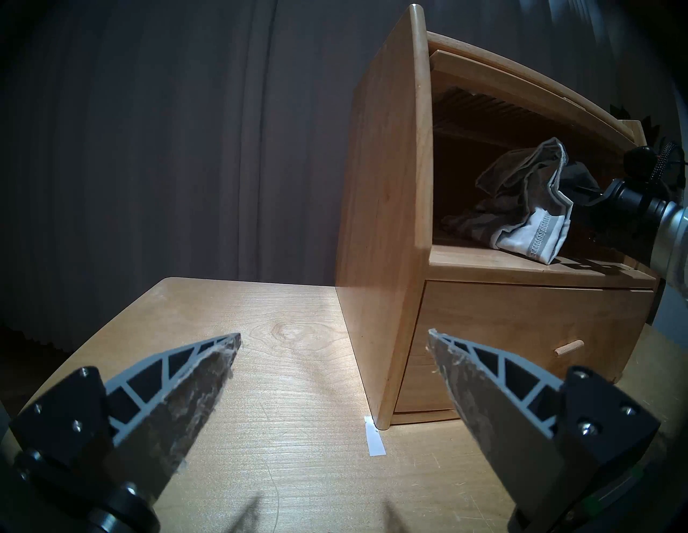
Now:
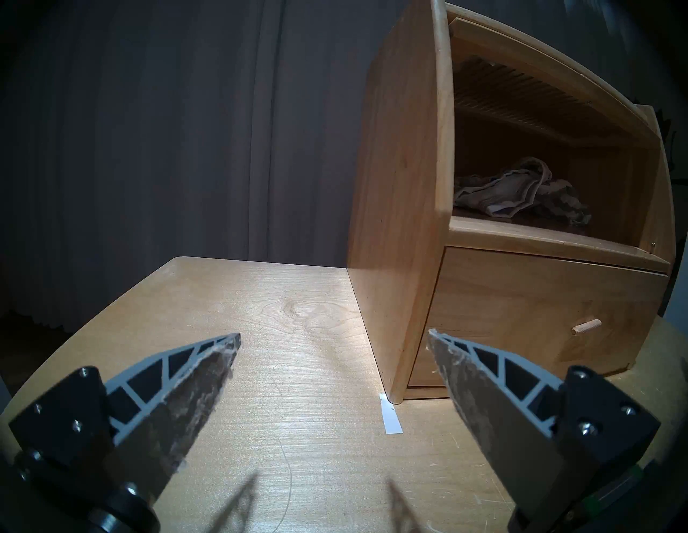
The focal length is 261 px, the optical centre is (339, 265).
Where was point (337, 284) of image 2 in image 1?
[325, 304]
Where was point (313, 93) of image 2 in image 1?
[302, 112]
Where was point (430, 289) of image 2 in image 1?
[409, 318]
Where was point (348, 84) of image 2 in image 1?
[335, 103]
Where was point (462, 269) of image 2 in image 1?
[439, 298]
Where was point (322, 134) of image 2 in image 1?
[310, 152]
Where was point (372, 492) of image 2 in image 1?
[356, 512]
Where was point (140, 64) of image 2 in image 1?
[130, 82]
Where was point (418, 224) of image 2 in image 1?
[397, 256]
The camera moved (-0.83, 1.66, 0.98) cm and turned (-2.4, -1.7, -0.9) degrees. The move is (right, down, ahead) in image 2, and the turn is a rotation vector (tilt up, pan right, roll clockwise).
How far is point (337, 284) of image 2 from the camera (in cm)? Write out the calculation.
In image 1: (325, 304)
Lens distortion: small
With the camera's turn undone = (325, 304) rotated by (2.4, 1.7, 0.9) degrees = (332, 293)
Shift in y = 293 - 284 = 9 px, too small to triangulate
Depth ≈ 47.7 cm
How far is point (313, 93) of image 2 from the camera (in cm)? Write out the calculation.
In image 1: (302, 112)
Lens distortion: too large to triangulate
Depth ≈ 87.7 cm
